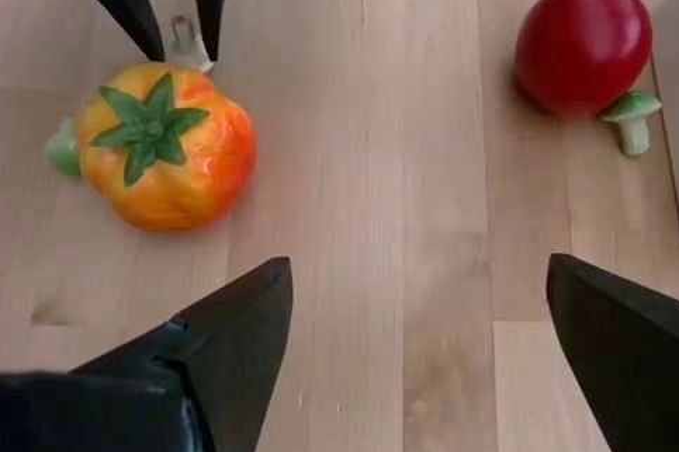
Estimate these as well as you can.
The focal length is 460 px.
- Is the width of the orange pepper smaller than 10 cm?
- yes
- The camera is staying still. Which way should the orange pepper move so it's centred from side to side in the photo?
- right
